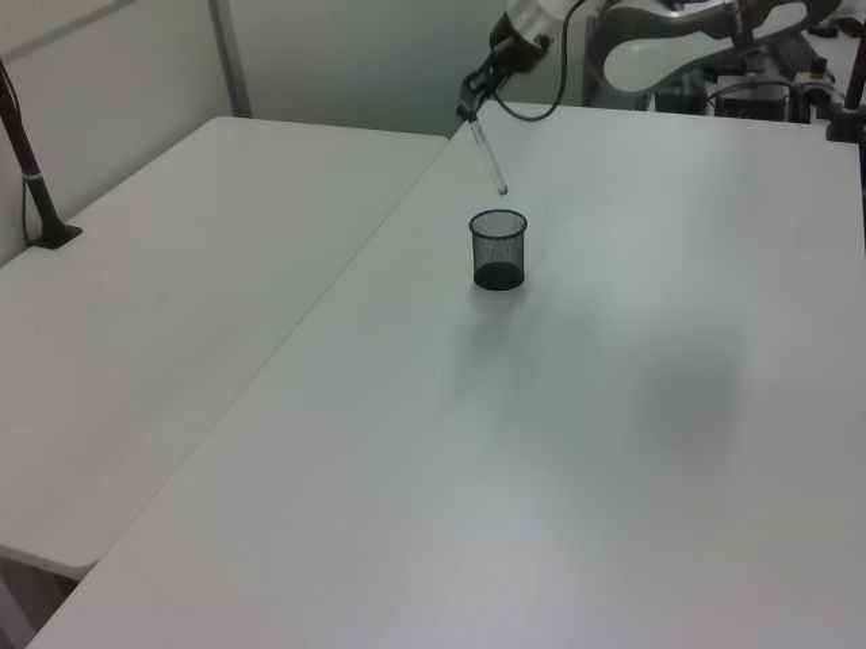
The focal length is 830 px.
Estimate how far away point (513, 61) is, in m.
1.037
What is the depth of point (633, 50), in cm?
88.0
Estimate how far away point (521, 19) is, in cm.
98.5
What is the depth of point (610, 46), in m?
0.889
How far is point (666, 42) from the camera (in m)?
0.872
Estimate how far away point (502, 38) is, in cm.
102.5
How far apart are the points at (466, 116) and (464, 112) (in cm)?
1.2
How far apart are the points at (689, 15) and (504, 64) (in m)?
0.256
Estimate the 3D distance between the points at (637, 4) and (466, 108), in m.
0.311
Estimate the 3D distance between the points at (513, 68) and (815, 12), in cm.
35.5
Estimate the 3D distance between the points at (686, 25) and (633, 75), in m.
0.072
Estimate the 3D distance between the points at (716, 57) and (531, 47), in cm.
23.5
